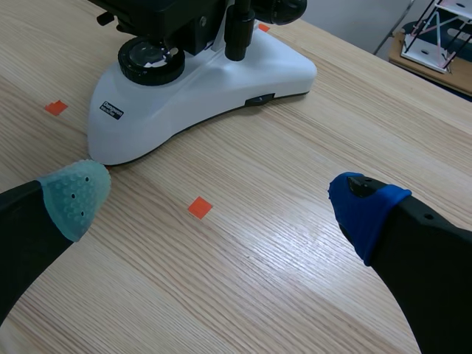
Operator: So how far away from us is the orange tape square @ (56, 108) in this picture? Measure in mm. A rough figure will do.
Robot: Around 338 millimetres.
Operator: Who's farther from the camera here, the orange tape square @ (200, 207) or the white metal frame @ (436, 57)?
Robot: The white metal frame.
